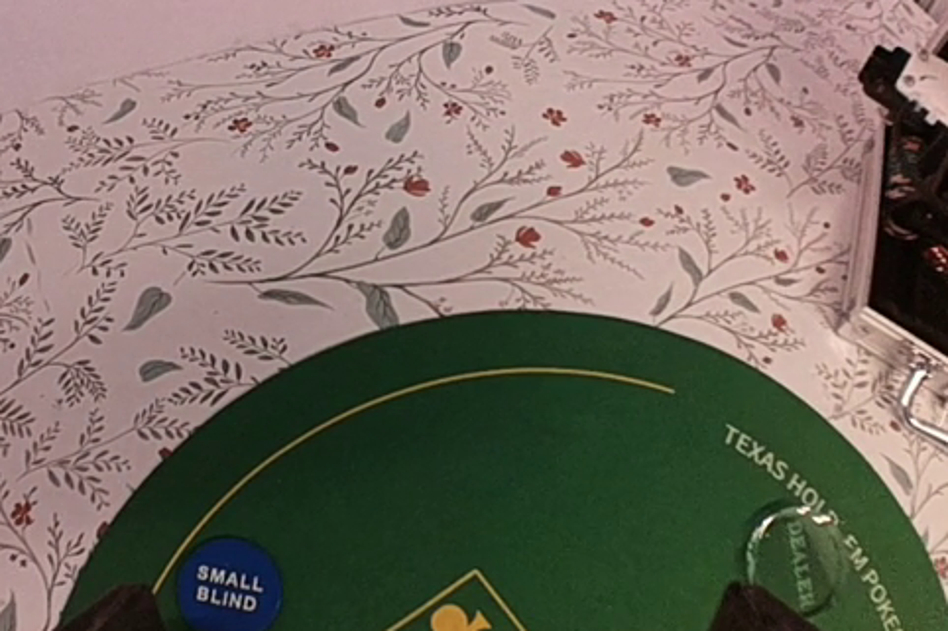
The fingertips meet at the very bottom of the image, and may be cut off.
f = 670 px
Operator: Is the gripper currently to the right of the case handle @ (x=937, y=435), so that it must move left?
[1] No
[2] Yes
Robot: 1
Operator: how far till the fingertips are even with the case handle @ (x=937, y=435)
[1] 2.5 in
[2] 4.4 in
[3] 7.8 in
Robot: 3
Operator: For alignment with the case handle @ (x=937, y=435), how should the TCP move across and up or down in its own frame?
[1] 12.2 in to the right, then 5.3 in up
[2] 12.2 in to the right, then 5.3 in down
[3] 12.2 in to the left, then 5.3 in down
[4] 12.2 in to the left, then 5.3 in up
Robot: 2
